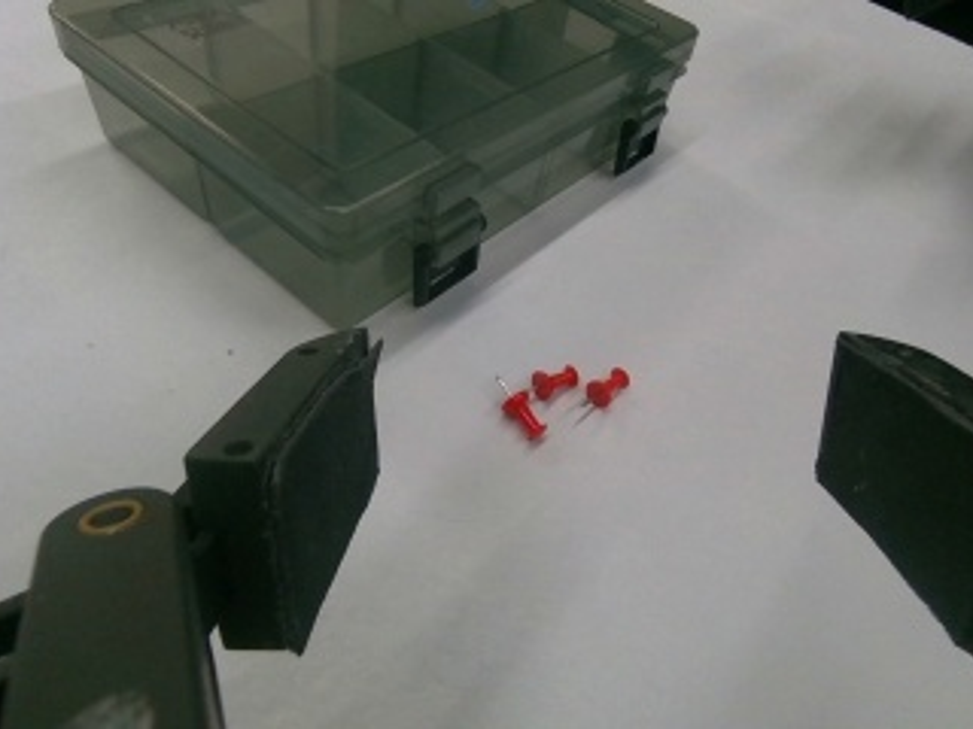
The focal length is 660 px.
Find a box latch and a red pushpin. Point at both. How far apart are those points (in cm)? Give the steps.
Box latch: pixel (454, 223), depth ≈ 19.6 cm
Red pushpin: pixel (548, 384), depth ≈ 19.9 cm
Difference in the image plane ≈ 5.6 cm
Depth difference = 19.9 − 19.6 = 0.3 cm
Distance = √(difference in the image plane² + depth difference²) = √(5.6² + 0.3²) = 5.6 cm
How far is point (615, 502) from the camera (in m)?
0.184
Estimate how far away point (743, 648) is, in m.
0.165
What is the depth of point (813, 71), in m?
0.392
